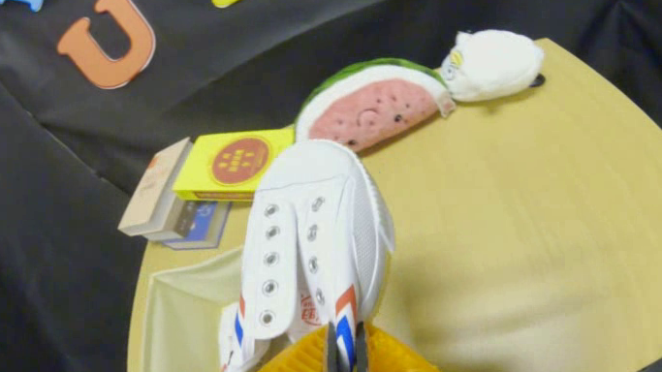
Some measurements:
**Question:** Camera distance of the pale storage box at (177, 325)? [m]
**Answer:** 0.361 m

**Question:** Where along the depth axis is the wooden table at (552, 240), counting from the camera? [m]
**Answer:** 0.304 m

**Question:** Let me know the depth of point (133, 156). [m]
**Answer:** 0.885 m

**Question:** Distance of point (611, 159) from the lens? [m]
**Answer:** 0.316 m

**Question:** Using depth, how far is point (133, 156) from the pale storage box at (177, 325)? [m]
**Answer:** 0.762 m

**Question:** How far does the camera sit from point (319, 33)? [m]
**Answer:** 0.664 m

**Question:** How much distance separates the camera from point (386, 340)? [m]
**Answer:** 0.119 m

